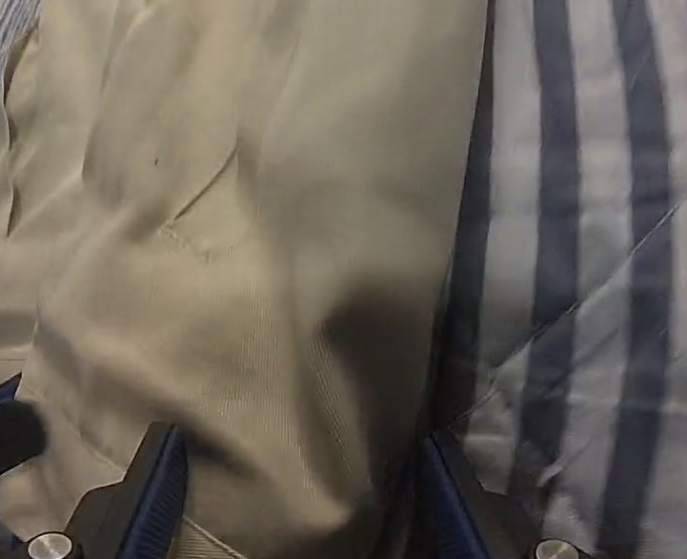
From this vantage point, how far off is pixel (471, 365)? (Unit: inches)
5.0 inches

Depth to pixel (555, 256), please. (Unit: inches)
4.7 inches

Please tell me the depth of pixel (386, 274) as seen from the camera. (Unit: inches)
4.8 inches

